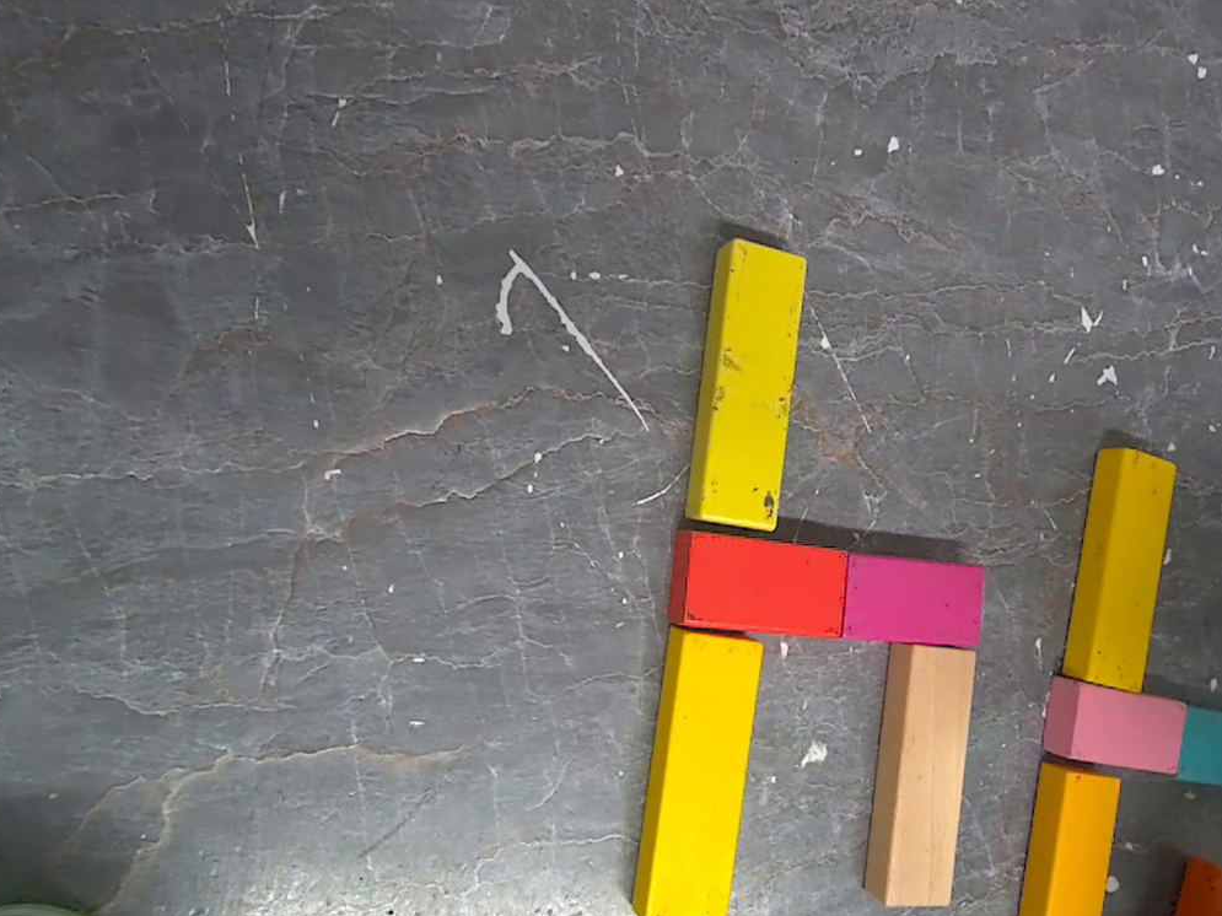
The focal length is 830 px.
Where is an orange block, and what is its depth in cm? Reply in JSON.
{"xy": [1220, 903], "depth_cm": 35.3}
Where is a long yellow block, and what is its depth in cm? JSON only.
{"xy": [711, 662], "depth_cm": 27.2}
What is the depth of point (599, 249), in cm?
27.3
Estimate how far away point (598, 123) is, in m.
0.273
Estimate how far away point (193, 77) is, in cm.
23.3
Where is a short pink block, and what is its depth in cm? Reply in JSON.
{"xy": [1113, 728], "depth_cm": 33.0}
